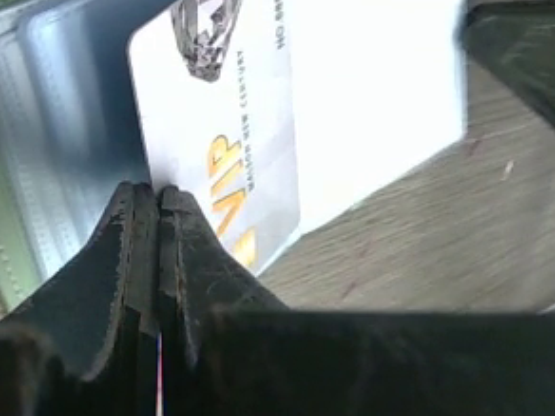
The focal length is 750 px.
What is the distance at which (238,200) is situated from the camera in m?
0.172

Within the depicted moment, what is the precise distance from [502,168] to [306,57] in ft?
0.496

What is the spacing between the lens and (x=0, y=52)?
0.129 m

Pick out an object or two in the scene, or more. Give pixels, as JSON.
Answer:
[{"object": "clear sleeve", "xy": [48, 103]}]

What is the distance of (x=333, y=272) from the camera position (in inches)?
9.94

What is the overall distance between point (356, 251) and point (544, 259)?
157mm

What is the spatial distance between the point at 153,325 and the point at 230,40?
0.279ft

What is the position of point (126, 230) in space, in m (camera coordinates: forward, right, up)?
(0.114, -0.023, -0.004)

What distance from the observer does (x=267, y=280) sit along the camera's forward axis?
0.228 m

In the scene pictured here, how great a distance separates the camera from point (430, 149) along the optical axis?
0.242 meters

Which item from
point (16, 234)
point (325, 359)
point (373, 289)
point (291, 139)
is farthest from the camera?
point (373, 289)

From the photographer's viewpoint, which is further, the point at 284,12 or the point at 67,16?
the point at 284,12

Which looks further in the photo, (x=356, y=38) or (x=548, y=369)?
(x=356, y=38)

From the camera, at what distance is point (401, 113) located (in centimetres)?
22.1

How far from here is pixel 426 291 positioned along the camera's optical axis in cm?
30.5

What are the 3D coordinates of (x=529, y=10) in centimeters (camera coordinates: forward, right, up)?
(21.4, 7.0, 5.6)

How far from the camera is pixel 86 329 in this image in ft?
0.256

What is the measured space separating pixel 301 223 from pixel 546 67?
0.082 meters
